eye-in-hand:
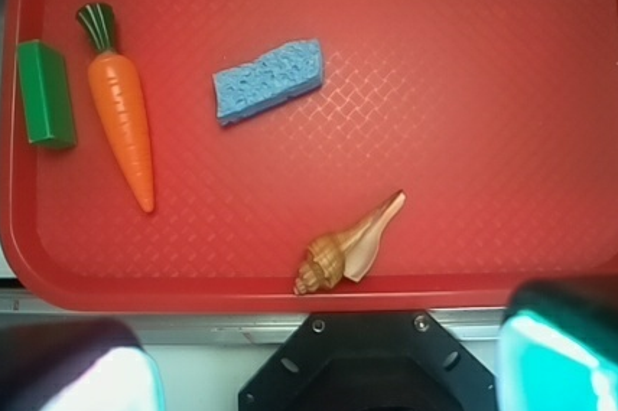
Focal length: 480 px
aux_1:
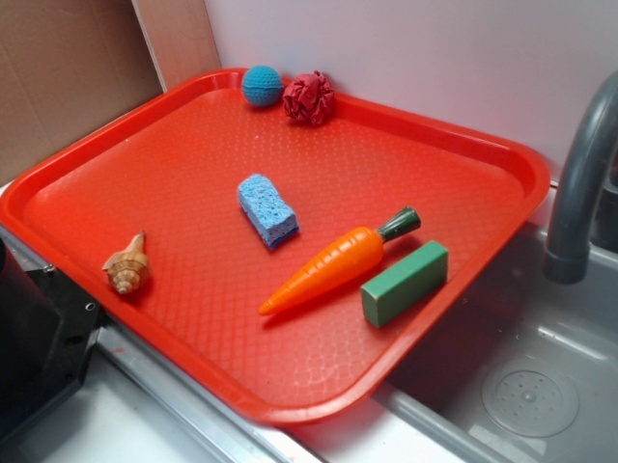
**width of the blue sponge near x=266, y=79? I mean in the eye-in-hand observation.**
Roughly 3.0cm.

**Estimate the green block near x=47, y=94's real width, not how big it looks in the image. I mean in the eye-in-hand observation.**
2.6cm wide.

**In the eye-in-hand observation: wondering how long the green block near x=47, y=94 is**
Estimated 6.6cm.

